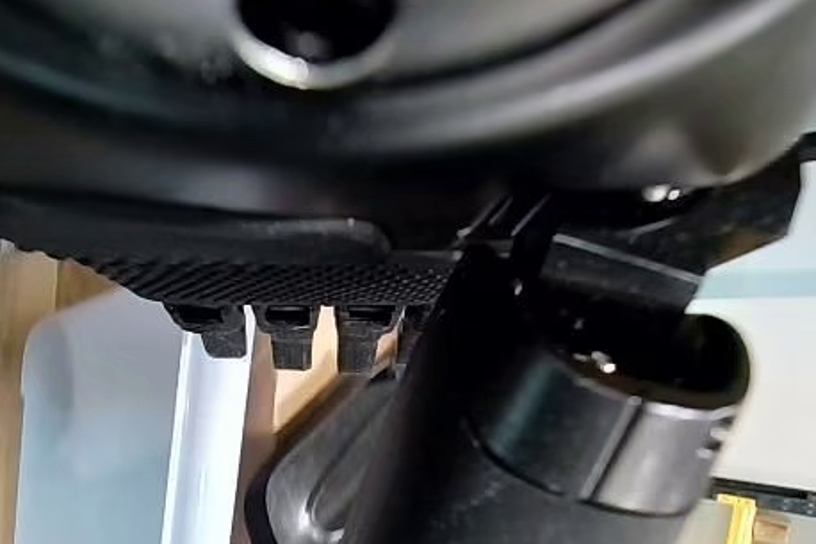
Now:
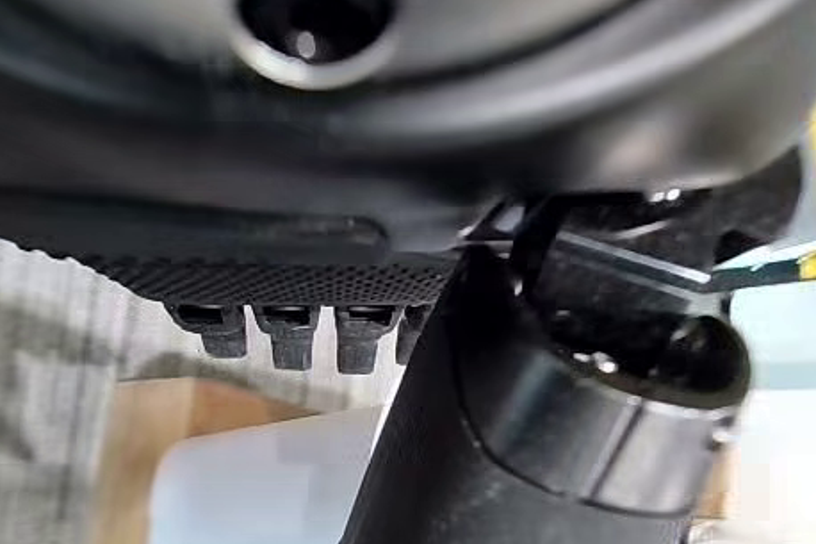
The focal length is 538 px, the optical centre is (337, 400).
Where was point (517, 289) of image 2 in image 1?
on the gripper
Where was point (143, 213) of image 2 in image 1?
on the gripper
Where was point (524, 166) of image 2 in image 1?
on the gripper
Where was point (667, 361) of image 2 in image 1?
on the gripper
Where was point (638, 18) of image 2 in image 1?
on the gripper
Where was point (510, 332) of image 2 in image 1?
on the gripper
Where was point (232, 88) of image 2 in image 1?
on the gripper
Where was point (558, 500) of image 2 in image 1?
on the gripper
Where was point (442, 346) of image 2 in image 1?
on the gripper
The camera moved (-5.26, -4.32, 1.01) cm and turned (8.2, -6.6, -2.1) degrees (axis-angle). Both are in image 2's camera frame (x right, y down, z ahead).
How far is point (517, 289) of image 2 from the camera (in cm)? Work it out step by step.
In image 1: it moves with the camera, so can't triangulate
Estimated depth ≈ 6.2 cm
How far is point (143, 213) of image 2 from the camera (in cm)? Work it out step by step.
In image 1: it moves with the camera, so can't triangulate
Estimated depth ≈ 5.8 cm
